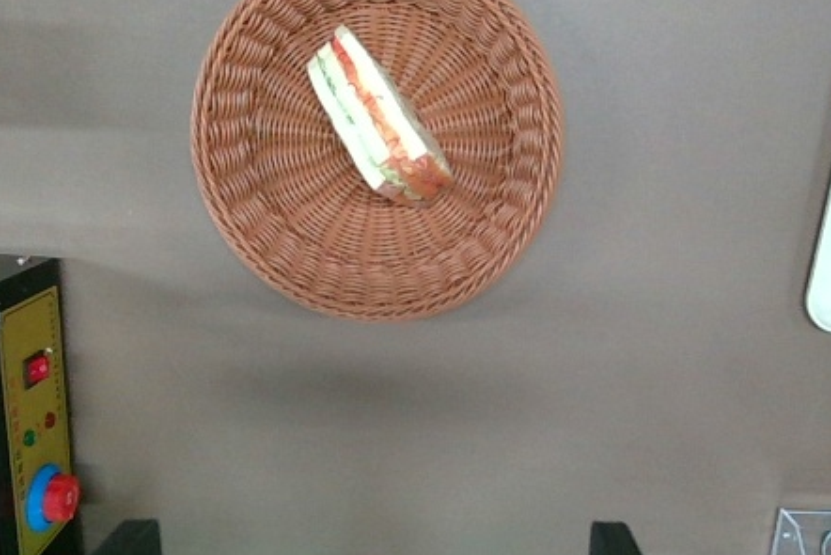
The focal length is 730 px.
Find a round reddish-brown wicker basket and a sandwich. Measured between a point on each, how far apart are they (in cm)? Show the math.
Round reddish-brown wicker basket: at (262, 196), depth ≈ 62.4 cm
Sandwich: at (376, 121), depth ≈ 52.3 cm
Difference in the image plane ≈ 11.3 cm
Depth difference = 62.4 − 52.3 = 10.1 cm
Straight-line distance = √(difference in the image plane² + depth difference²) = √(11.3² + 10.1²) = 15.2 cm
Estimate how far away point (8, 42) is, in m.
0.605
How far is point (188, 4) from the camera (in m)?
0.598
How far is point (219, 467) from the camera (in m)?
0.710
